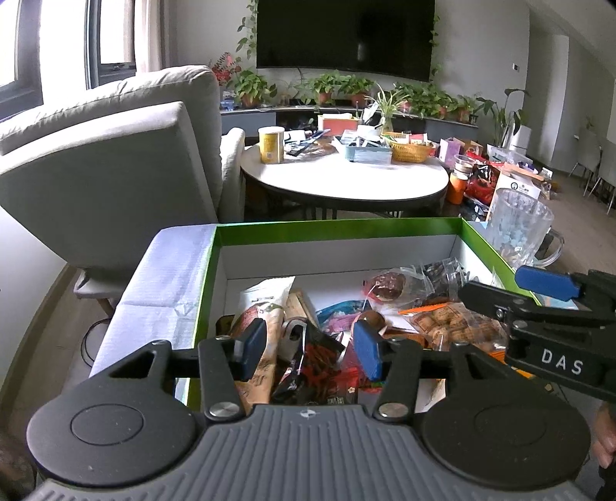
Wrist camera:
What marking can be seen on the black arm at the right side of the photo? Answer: It has the word "DAS" in white letters, followed by a small symbol.
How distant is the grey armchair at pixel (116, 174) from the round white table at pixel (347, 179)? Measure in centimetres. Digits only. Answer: 62.2
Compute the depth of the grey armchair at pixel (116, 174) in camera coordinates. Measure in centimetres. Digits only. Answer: 44.4
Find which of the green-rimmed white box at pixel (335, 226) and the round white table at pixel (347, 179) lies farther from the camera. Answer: round white table
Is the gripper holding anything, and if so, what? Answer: Nothing that can be seen.
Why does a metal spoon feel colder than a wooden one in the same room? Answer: Metal conducts heat away from your hand faster than wood does.
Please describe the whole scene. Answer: A black gripper with blue pads is in front of an open box full of packaged items in a living space. Behind the box are a grey armchair and a round white table with various things on it. Further back, a large dark screen hangs on the wall above a row of potted plants.
